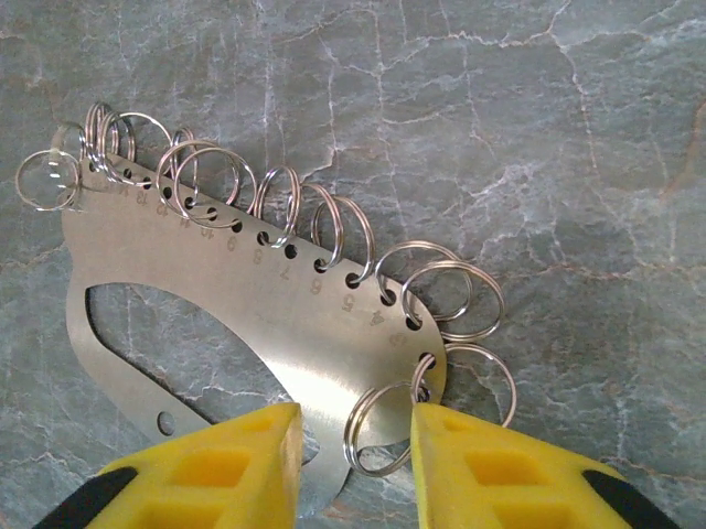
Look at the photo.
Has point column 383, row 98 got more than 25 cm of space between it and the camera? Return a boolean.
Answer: false
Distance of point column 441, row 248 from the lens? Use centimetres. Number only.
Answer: 10.4
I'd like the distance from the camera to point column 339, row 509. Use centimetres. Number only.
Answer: 11.4
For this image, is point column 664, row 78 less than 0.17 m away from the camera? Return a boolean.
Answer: true
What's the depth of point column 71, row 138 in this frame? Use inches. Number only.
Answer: 6.4
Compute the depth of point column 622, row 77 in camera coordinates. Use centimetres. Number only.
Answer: 8.9
